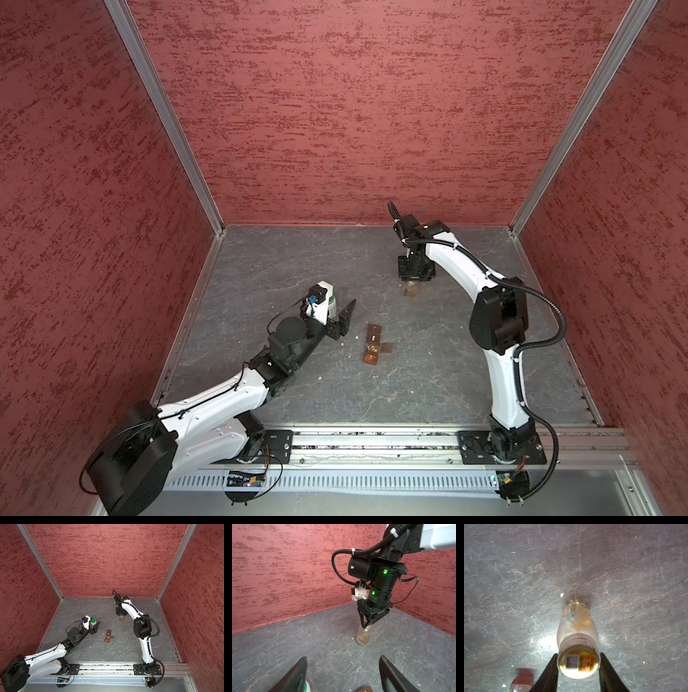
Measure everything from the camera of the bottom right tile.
is the camera less than 30 centimetres away from the spot at pixel (x=616, y=612) Yes.
From the camera's point of view, which is nearer: the spot at pixel (x=640, y=530) or the spot at pixel (x=492, y=660)? spot at pixel (x=640, y=530)
Next, the distance between the spot at pixel (x=517, y=668) and the spot at pixel (x=596, y=677). Give it in cm. No need to be exact. 18
With the spot at pixel (x=598, y=591) as zero, what's the depth of the spot at pixel (x=596, y=677) in cm? No need to be exact. 6
What distance separates the spot at pixel (x=517, y=668) from the camera in cm? No need to be exact. 21
Find the distance between the spot at pixel (x=552, y=616) and the camera. Give it in cm. No need to be exact. 18
